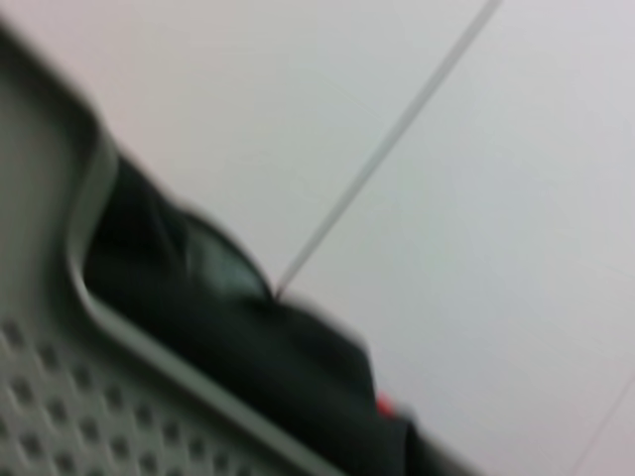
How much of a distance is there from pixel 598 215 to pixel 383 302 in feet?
0.804

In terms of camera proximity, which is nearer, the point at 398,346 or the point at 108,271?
the point at 108,271

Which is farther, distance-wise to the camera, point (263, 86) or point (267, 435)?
point (263, 86)

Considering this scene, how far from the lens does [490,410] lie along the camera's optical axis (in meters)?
0.580

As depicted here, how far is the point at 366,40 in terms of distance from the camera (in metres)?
0.488

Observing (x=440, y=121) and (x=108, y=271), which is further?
(x=440, y=121)

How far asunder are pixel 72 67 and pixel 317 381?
308 millimetres

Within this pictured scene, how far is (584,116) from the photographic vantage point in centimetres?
57.9

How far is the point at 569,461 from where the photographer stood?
24.43 inches

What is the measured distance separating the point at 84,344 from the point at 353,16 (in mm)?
396

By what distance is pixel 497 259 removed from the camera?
56.6 centimetres

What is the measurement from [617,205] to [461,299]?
0.643 ft

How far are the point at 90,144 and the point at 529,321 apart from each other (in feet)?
1.735

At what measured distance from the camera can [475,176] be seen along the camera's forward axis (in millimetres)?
546

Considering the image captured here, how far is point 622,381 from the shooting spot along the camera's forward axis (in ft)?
2.086

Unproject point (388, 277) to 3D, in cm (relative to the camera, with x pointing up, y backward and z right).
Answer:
(-3.2, -52.7, 6.7)

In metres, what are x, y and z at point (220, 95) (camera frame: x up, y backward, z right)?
(0.108, -0.451, -0.067)

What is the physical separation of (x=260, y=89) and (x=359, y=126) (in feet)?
0.291

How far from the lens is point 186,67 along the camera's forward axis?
438mm

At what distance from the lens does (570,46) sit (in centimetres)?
56.2

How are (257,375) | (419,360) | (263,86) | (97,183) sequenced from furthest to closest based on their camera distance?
(419,360) > (263,86) > (257,375) > (97,183)

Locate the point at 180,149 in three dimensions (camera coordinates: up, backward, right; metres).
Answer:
(0.068, -0.447, -0.097)

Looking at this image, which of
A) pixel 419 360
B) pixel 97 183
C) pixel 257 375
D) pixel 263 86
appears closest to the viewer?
pixel 97 183
